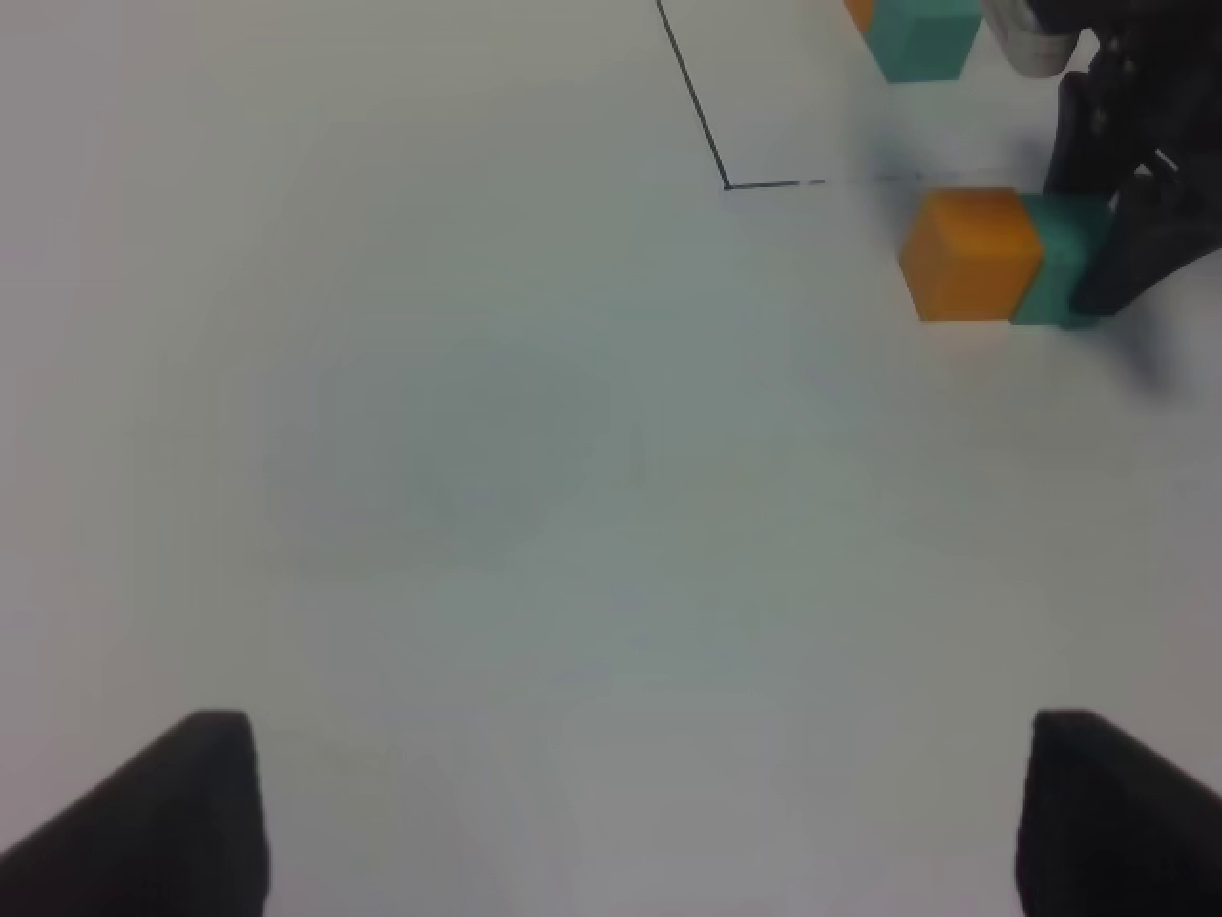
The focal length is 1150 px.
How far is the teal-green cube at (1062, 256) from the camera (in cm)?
47.6
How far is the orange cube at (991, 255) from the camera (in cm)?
50.5
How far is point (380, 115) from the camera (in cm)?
54.0
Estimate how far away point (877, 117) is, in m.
0.575
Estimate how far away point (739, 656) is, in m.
0.389
